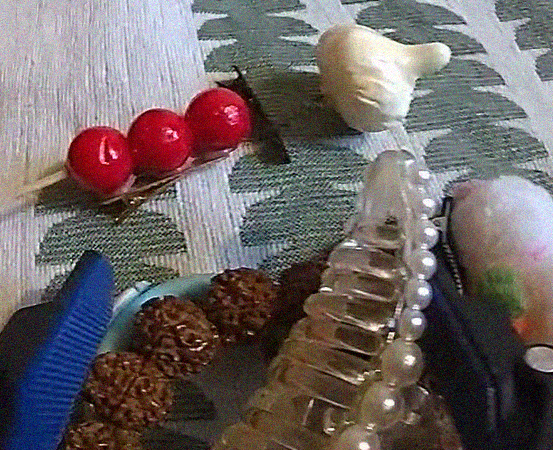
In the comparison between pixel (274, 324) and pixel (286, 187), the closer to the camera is pixel (274, 324).
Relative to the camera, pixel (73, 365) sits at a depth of 9 centimeters.
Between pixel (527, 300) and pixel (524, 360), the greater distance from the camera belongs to pixel (527, 300).
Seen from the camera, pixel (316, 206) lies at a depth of 15 centimeters.
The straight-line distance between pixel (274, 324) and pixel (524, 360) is 6 centimeters.
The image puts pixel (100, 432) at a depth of 10 centimeters.
